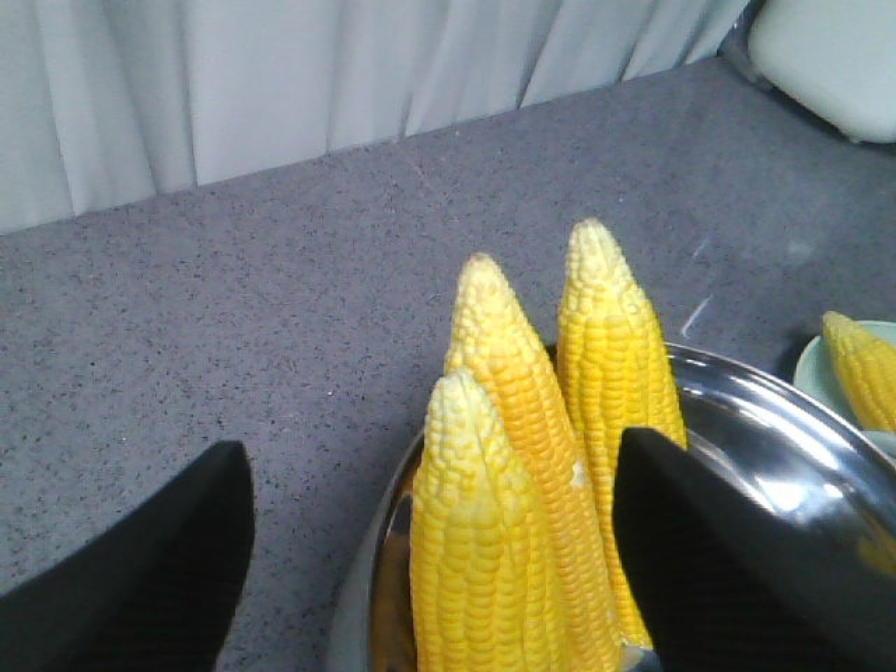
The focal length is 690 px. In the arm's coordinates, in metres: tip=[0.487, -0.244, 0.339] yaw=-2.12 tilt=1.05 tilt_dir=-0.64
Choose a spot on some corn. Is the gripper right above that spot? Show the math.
Corn: at (486, 601)
Spot straight below the gripper: (360, 647)
Error right in the image ≈ 0.032 m
Error up in the image ≈ 0.007 m
Image right, in the arm's axes = (cos(yaw), sin(yaw)) = (cos(-2.12), sin(-2.12)) = (-0.522, -0.853)
Image up, in the arm's axes = (-sin(yaw), cos(yaw)) = (0.853, -0.522)
Move = error right × image right + error up × image up = 0.032 × (-0.522, -0.853) + 0.007 × (0.853, -0.522) = (-0.011, -0.031) m
Target = tip + move = (0.487, -0.244) + (-0.011, -0.031) = (0.476, -0.275) m
Distance to move = √((-0.011)² + (-0.031)²) = 0.033 m
Lined up (within 0.02 m)? 0.033 ≥ 0.02, so no
